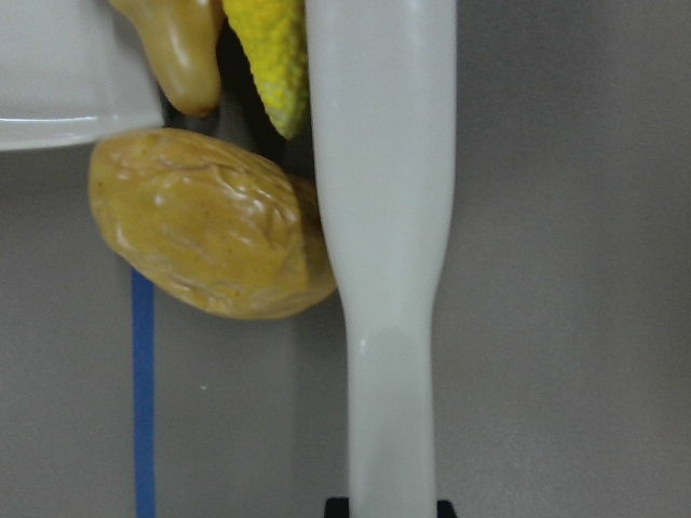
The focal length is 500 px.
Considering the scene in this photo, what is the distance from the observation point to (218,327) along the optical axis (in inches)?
8.71

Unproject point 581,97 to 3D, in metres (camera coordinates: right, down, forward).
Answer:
(0.088, -0.060, 0.187)

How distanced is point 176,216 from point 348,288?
6.9cm

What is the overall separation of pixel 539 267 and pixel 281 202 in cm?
10.9

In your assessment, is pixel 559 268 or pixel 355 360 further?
pixel 559 268

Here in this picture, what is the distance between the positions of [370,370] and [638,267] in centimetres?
13.6

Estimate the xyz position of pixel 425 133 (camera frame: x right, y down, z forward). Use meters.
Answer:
(0.019, -0.030, 0.120)

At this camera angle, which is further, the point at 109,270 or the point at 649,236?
the point at 109,270

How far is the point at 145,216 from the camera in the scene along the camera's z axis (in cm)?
16.3

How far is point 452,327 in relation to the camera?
0.696ft

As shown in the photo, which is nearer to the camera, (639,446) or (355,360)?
(355,360)

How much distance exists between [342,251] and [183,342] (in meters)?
0.129

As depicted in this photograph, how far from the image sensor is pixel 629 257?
0.654 feet

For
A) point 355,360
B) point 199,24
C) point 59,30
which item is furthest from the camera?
point 59,30

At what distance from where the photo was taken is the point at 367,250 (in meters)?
0.123

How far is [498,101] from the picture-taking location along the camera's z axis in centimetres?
19.0

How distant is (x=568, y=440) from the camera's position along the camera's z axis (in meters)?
0.220

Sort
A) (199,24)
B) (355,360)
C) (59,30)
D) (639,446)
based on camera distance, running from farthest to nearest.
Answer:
1. (639,446)
2. (59,30)
3. (199,24)
4. (355,360)

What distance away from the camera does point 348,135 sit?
121 mm

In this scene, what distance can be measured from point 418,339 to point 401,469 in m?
0.033

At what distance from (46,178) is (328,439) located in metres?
0.168

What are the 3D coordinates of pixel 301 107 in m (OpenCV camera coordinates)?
(-0.015, -0.050, 0.167)

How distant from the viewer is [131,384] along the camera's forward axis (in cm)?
23.2
